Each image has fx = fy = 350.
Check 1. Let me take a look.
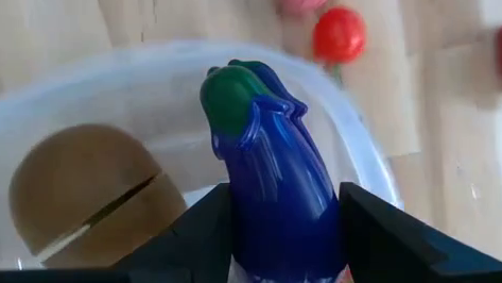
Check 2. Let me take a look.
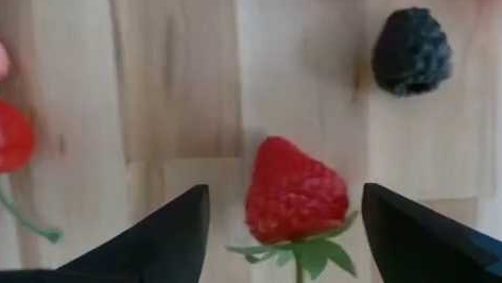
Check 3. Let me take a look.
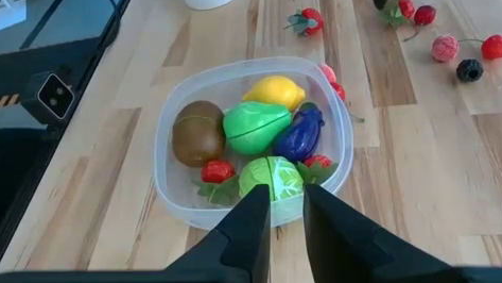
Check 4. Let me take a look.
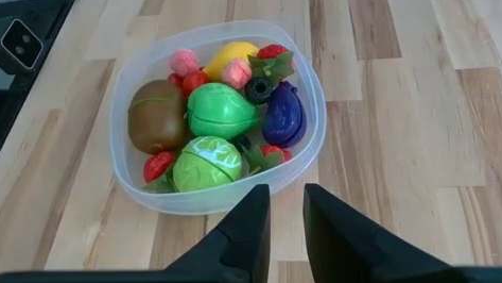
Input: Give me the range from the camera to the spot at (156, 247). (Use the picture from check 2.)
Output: 2.6 inches
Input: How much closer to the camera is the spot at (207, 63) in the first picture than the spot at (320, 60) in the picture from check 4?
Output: 7.4 inches
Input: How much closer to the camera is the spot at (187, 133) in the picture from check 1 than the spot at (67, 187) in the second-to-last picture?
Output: 8.1 inches
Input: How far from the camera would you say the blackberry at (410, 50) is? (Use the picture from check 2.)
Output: 3.9 inches
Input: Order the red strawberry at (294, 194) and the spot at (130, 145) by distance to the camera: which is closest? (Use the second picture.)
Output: The red strawberry at (294, 194)
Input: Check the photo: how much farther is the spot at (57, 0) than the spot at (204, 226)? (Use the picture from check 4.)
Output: 7.5 inches
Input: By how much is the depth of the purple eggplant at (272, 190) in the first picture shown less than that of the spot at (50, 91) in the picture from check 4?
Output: 11.7 inches
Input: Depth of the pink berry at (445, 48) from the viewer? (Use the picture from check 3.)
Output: 14.2 inches
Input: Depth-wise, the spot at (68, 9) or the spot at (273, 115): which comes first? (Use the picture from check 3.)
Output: The spot at (273, 115)
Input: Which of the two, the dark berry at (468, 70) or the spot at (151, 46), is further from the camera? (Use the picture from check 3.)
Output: The spot at (151, 46)
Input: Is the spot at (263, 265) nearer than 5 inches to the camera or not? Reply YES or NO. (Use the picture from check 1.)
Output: YES
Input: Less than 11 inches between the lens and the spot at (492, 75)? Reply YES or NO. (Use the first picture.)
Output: YES
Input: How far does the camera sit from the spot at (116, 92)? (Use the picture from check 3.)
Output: 17.5 inches
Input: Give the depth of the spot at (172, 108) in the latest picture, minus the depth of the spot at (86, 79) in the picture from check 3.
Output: -7.0 inches
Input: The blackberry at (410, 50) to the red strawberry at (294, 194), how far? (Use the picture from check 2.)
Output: 2.1 inches
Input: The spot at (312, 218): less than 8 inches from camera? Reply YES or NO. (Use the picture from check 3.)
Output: YES
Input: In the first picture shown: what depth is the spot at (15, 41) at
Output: 6.0 inches
